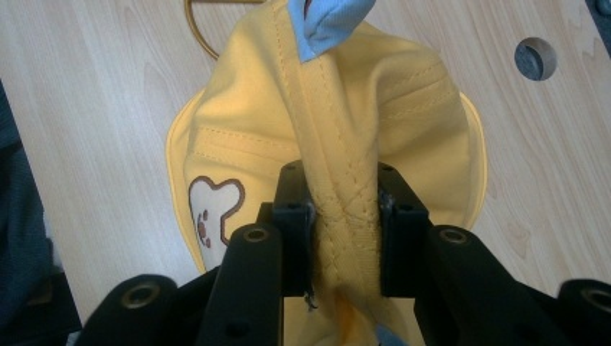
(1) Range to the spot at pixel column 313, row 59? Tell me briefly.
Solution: 3.5 inches or so.
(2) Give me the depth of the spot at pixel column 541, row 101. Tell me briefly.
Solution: About 13.2 inches from the camera.
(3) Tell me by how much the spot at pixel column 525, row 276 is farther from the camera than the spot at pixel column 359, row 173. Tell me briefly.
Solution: I'd say 9.1 inches.
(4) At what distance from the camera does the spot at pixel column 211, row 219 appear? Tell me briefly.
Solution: About 5.2 inches from the camera.
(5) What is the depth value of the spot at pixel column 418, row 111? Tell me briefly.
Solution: Approximately 5.3 inches.
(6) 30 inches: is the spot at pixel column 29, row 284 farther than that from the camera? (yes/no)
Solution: No
